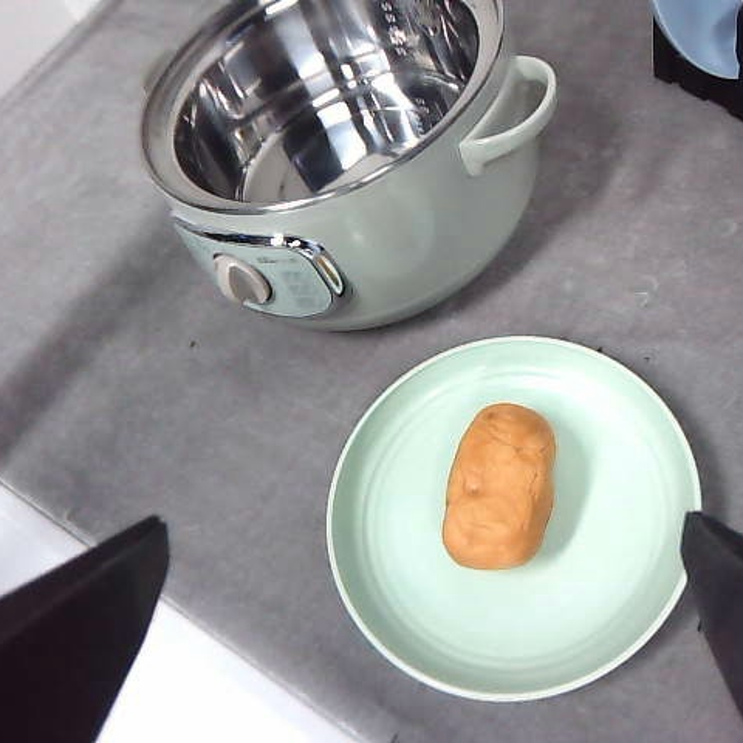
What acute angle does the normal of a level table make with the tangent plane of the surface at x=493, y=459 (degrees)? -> 87
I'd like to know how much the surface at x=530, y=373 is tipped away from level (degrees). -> 28
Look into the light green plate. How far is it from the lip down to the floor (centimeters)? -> 2.1
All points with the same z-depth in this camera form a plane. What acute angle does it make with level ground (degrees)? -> 37
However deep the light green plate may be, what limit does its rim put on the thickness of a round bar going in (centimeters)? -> 18.8
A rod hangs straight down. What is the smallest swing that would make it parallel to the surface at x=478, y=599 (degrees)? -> 89
